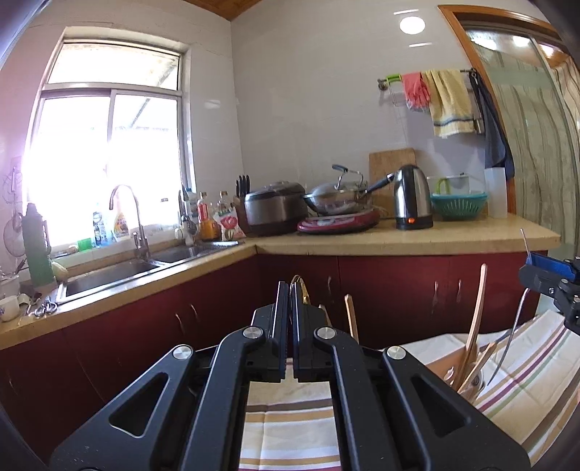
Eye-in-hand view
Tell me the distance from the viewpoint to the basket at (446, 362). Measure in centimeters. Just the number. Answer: 19.2
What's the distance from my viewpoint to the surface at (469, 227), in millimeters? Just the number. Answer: 586
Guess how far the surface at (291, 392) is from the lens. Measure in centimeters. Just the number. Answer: 35.2
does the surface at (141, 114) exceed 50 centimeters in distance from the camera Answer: yes
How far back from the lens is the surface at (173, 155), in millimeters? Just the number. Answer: 1287
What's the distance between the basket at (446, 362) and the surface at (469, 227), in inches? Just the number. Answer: 23.8
